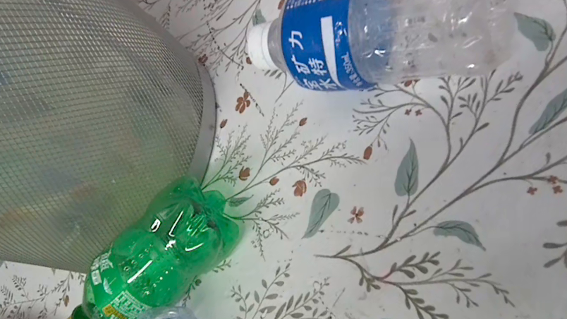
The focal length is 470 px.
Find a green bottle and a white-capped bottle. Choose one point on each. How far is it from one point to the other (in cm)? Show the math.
Green bottle: pixel (183, 237), depth ≈ 31.1 cm
White-capped bottle: pixel (343, 40), depth ≈ 26.4 cm
Gap in the image plane ≈ 14.5 cm
Depth gap = 31.1 - 26.4 = 4.7 cm
Straight-line distance = sqrt(gap in the image plane^2 + depth gap^2) = sqrt(14.5^2 + 4.7^2) = 15.2 cm
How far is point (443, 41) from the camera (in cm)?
28.8
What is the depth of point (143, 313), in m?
0.33
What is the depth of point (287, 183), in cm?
33.2
